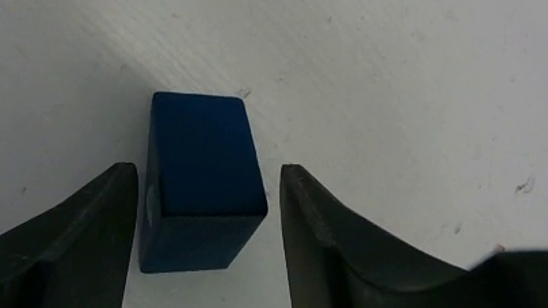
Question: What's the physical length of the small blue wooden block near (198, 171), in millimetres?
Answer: 55 mm

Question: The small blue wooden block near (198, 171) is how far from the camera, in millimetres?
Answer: 146 mm

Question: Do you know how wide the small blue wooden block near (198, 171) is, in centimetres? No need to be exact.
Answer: 3 cm

